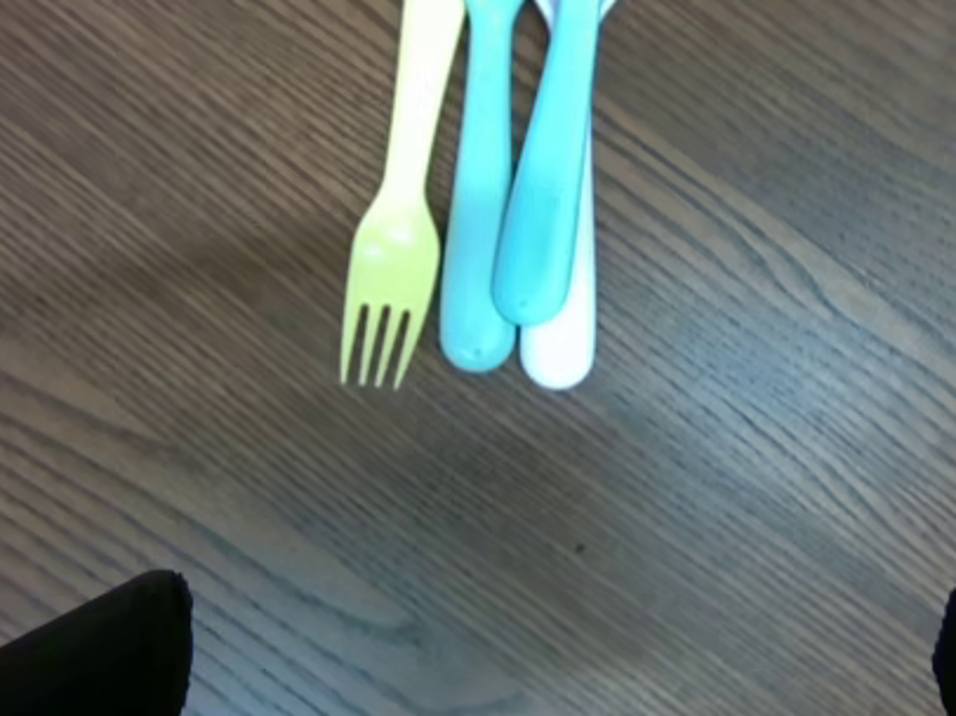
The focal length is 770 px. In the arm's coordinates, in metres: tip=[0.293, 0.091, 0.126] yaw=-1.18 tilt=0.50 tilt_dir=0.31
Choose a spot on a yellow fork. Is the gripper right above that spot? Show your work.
Yellow fork: pixel (396, 248)
Going straight down, the gripper lands at: (547, 473)
Error right in the image ≈ -0.044 m
Error up in the image ≈ 0.066 m
Image right, in the arm's axes = (cos(yaw), sin(yaw)) = (cos(-1.18), sin(-1.18)) = (0.381, -0.925)
Image up, in the arm's axes = (-sin(yaw), cos(yaw)) = (0.925, 0.381)
Move = error right × image right + error up × image up = -0.044 × (0.381, -0.925) + 0.066 × (0.925, 0.381) = (0.044, 0.066) m
New position = tip + move = (0.293, 0.091) + (0.044, 0.066) = (0.337, 0.157) m
Distance to move = √(0.044² + 0.066²) = 0.079 m
Lined up (within 0.02 m)? 0.079 ≥ 0.02, so no
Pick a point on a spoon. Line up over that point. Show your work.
Spoon: pixel (559, 340)
Going straight down, the gripper lands at: (547, 473)
Error right in the image ≈ 0.003 m
Error up in the image ≈ 0.040 m
Image right, in the arm's axes = (cos(yaw), sin(yaw)) = (cos(-1.18), sin(-1.18)) = (0.381, -0.925)
Image up, in the arm's axes = (-sin(yaw), cos(yaw)) = (0.925, 0.381)
Move = error right × image right + error up × image up = 0.003 × (0.381, -0.925) + 0.040 × (0.925, 0.381) = (0.038, 0.012) m
New position = tip + move = (0.293, 0.091) + (0.038, 0.012) = (0.331, 0.103) m
Distance to move = √(0.038² + 0.012²) = 0.040 m
Lined up before the move (within 0.02 m)? 0.040 ≥ 0.02, so no
